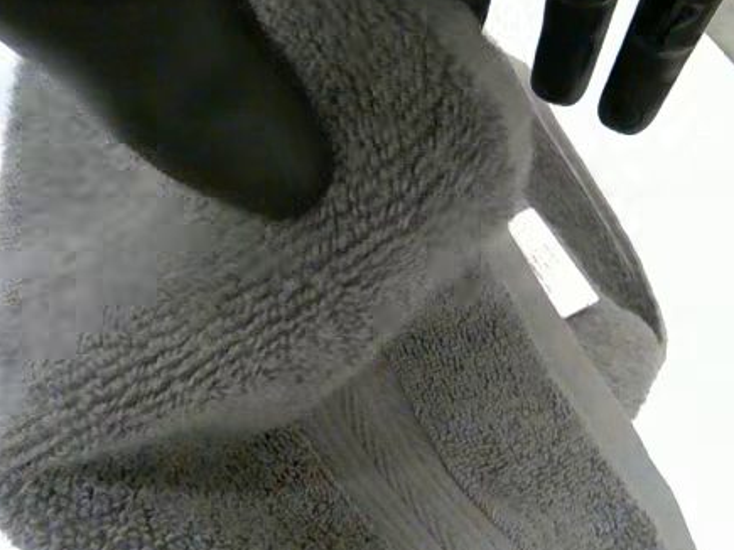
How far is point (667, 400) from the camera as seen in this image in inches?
14.52

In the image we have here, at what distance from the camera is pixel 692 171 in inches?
20.00

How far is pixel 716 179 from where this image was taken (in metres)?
0.512

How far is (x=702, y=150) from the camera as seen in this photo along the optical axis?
1.752 feet

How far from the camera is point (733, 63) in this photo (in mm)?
686

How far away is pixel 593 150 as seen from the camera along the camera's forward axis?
48.1 cm

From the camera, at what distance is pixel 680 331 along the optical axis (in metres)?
0.396
